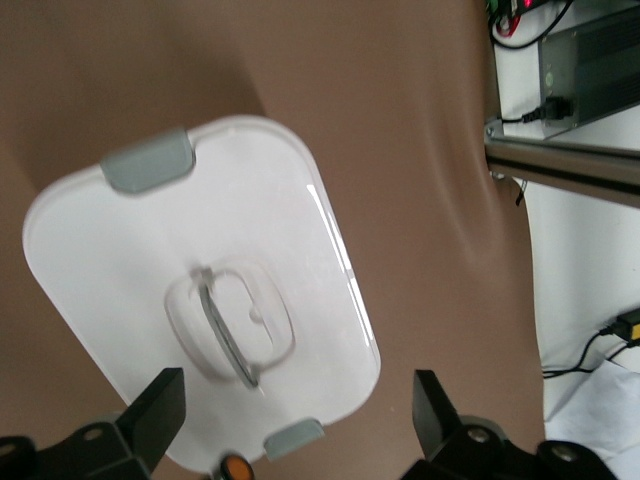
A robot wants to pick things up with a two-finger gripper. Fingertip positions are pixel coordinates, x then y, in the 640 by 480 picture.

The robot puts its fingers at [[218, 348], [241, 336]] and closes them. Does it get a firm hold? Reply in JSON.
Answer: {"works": true}

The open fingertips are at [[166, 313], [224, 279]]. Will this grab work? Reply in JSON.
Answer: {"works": false, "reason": "slips"}

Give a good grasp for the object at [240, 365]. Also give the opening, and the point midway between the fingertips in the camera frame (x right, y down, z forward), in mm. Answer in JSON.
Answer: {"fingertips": [[212, 347], [244, 331]], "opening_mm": 31, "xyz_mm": [-84, 85, 345]}

